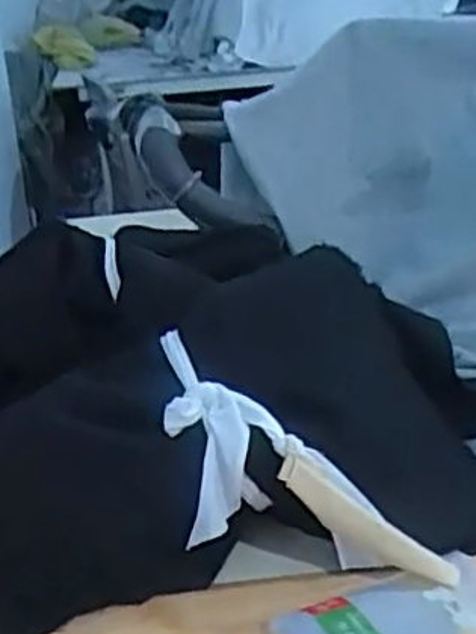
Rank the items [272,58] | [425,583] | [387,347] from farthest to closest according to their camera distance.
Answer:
[272,58], [387,347], [425,583]

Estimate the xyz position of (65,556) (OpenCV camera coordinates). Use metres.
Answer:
(-0.131, 0.181, 0.655)

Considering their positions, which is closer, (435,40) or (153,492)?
(153,492)

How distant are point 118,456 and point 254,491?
0.111 metres

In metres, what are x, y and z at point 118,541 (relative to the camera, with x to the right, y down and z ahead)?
(-0.091, 0.171, 0.665)

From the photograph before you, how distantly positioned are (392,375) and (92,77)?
212.7 centimetres

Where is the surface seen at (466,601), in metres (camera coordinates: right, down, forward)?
(0.163, 0.203, 0.626)

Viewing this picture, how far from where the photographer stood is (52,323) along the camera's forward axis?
2.753ft

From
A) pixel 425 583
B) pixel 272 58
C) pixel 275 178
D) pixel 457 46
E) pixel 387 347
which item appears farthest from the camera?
pixel 272 58

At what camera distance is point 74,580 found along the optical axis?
64.9 cm

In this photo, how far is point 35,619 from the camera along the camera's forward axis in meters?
0.628

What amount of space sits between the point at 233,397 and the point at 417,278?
394 millimetres

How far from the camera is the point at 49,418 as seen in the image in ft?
2.264

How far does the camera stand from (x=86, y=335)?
0.833 m

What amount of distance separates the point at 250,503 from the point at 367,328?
0.196 meters

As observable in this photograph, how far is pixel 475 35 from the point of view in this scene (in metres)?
0.972

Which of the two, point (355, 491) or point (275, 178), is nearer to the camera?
point (355, 491)

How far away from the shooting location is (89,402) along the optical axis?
0.696 meters

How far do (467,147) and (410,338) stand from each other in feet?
0.889

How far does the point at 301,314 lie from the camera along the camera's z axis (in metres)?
0.808

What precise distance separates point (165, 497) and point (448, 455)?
259 millimetres

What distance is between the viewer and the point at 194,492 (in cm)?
67.5

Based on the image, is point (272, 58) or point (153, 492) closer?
point (153, 492)
